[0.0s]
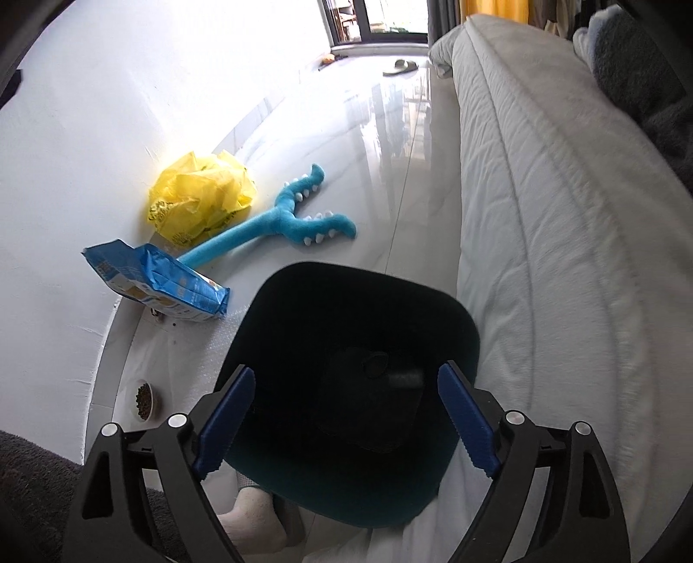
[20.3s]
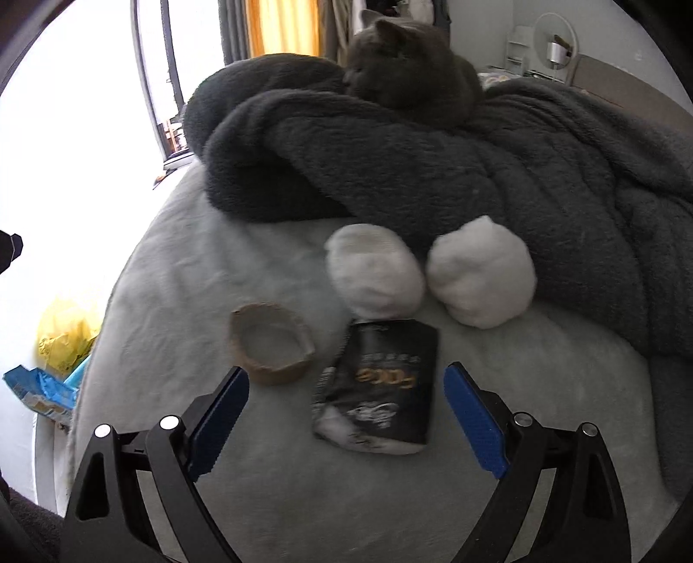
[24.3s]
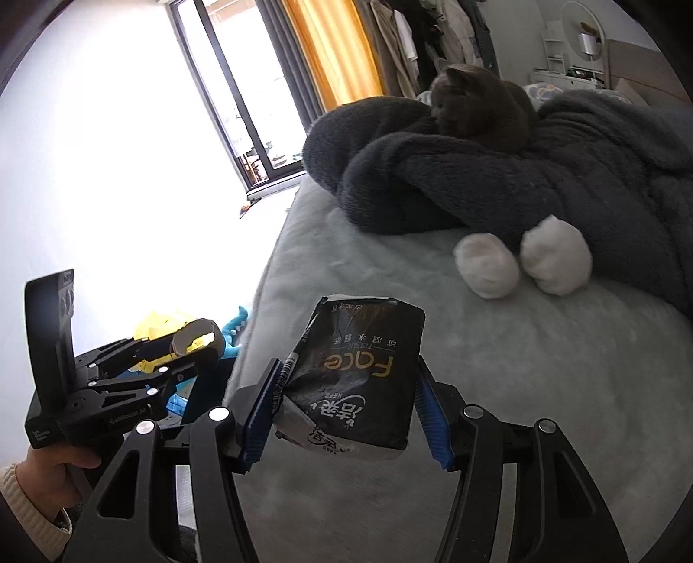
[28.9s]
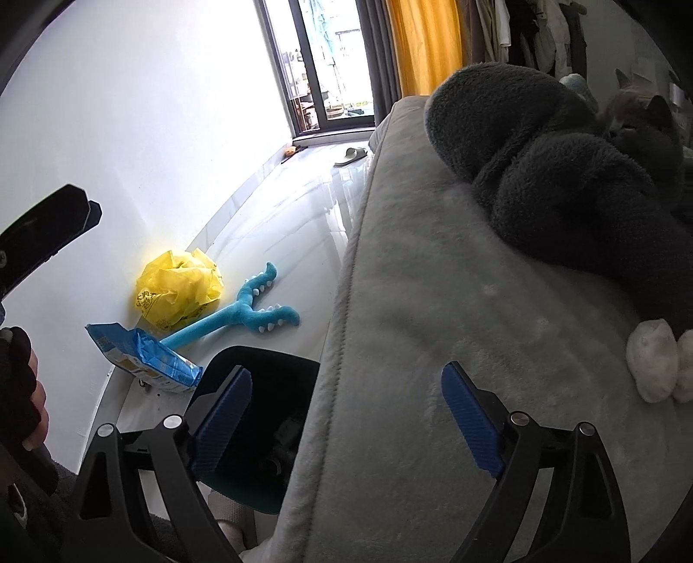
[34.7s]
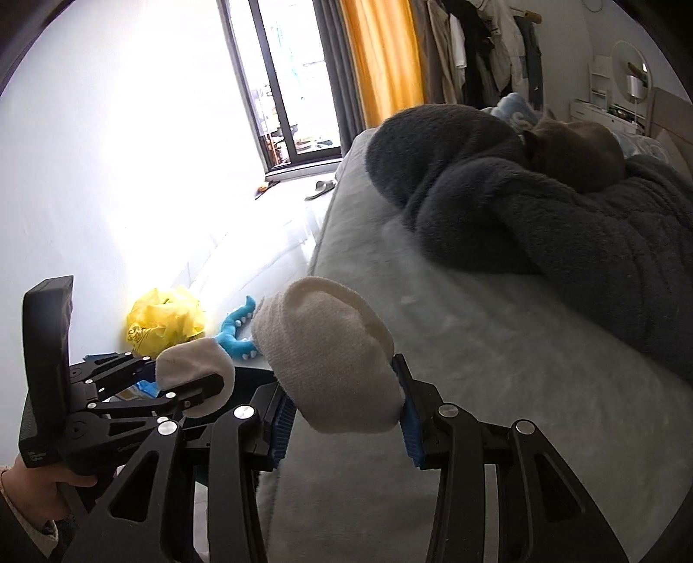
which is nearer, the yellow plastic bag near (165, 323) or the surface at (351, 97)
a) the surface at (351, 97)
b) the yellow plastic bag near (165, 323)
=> b)
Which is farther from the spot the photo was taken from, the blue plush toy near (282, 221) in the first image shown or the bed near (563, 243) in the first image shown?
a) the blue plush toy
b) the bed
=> a)
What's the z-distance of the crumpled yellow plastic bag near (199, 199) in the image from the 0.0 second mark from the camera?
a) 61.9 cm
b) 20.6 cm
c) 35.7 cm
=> a)
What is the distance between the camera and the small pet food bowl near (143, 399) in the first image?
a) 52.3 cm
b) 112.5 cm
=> a)
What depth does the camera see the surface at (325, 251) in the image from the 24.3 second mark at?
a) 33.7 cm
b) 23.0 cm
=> a)
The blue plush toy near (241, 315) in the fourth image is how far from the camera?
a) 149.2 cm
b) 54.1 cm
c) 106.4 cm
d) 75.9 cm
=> d)
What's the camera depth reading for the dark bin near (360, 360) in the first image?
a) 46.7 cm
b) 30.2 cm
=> a)
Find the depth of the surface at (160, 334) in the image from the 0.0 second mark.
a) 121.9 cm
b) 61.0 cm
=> b)
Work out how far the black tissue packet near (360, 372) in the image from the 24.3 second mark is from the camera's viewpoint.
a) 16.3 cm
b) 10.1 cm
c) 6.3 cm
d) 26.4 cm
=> b)
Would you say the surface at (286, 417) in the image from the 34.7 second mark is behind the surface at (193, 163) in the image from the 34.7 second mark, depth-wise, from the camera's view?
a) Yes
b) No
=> b)
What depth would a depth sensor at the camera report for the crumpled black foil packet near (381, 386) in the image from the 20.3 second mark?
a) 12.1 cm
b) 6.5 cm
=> a)
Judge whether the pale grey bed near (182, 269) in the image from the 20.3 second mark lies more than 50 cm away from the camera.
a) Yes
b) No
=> b)
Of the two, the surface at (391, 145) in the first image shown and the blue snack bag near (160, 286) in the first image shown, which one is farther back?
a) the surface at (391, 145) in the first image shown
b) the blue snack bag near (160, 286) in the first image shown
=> a)
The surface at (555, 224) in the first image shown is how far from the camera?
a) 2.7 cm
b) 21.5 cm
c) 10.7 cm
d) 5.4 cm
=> c)
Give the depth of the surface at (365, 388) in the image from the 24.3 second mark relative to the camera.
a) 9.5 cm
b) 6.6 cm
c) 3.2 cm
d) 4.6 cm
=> a)
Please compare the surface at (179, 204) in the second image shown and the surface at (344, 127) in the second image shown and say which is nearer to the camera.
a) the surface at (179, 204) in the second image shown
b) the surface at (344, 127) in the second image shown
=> b)
